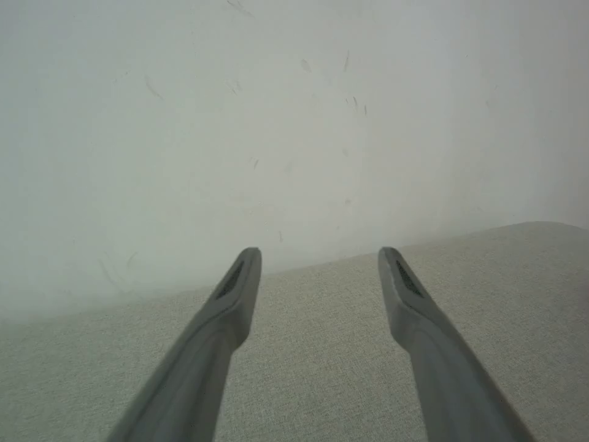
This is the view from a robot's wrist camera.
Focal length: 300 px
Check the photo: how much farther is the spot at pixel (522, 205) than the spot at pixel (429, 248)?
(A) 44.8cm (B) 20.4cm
(B) 20.4cm
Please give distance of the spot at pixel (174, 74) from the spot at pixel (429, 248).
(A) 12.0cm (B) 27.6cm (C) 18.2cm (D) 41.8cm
(D) 41.8cm
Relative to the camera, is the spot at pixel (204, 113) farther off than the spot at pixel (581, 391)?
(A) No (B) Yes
(B) Yes
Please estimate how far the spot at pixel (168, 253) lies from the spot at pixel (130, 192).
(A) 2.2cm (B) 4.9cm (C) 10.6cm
(C) 10.6cm
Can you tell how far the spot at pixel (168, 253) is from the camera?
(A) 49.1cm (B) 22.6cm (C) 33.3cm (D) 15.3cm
(A) 49.1cm
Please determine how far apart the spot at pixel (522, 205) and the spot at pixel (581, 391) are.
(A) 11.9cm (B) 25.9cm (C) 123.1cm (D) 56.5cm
(D) 56.5cm
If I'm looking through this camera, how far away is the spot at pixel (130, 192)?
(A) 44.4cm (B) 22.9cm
(A) 44.4cm
